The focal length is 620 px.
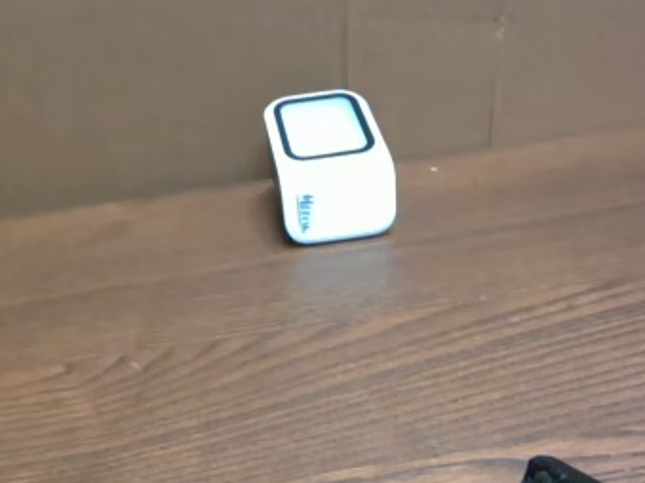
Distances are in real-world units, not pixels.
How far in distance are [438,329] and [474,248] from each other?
0.11 meters

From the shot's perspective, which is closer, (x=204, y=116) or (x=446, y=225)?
(x=446, y=225)

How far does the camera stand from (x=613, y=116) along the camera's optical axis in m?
0.69

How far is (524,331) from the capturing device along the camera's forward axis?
397 mm

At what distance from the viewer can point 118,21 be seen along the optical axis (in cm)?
54.2

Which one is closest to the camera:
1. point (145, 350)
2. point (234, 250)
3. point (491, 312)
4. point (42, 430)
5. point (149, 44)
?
point (42, 430)

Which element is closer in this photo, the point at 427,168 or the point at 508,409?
the point at 508,409

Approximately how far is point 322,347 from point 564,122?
0.42 meters

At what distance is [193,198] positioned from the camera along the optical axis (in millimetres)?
594

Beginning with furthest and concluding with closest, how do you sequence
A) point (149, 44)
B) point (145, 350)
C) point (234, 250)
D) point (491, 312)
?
1. point (149, 44)
2. point (234, 250)
3. point (491, 312)
4. point (145, 350)

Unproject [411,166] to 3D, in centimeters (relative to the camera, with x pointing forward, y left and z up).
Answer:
(63.2, -8.4, 7.3)

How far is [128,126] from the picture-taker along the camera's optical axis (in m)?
0.59

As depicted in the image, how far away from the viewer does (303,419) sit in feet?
1.09

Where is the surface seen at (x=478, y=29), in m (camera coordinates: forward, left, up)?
(0.616, -0.142, 0.198)

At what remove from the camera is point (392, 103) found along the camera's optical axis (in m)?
0.63

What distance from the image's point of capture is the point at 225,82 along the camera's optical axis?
58.6 cm

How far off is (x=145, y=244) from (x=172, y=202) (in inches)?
3.32

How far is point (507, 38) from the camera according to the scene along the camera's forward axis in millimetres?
626

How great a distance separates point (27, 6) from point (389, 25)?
12.94 inches

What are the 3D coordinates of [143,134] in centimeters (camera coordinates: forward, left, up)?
(59.2, 17.6, 10.6)

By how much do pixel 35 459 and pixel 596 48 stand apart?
61.7 cm

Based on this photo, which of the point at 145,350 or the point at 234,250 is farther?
the point at 234,250

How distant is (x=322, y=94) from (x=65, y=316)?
29.0cm
